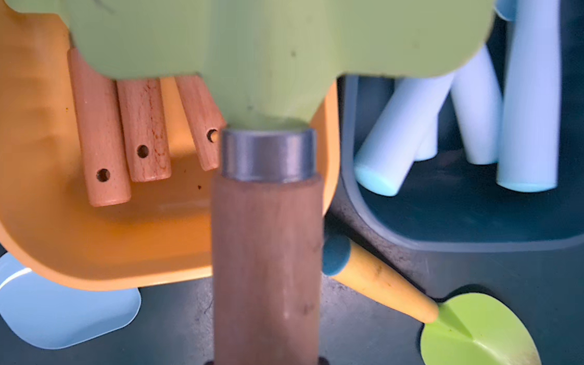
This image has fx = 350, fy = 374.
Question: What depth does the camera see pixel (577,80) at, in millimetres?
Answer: 222 millimetres.

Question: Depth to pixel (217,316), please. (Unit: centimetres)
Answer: 7.1 centimetres.

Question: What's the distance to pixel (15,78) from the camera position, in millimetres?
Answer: 165 millimetres.

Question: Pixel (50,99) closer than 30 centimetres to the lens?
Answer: Yes.

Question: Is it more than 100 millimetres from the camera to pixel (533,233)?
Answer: Yes.

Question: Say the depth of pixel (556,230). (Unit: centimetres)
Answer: 21.2 centimetres.

